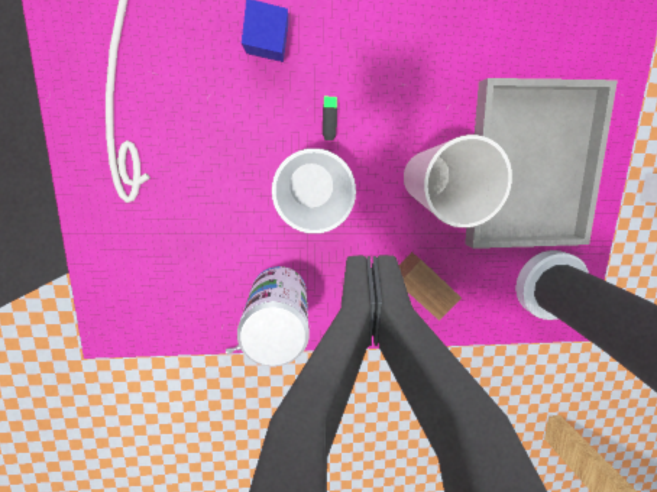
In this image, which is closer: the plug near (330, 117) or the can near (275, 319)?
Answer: The can is closest.
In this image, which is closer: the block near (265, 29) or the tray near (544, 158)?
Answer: The block is closest.
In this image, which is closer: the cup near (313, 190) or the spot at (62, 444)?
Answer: The cup near (313, 190) is closest.
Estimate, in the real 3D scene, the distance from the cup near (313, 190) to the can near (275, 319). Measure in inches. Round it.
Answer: I'd say 6 inches.
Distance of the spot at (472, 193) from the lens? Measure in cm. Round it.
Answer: I'd say 39 centimetres.
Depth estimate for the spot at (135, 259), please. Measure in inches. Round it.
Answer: About 17 inches from the camera.
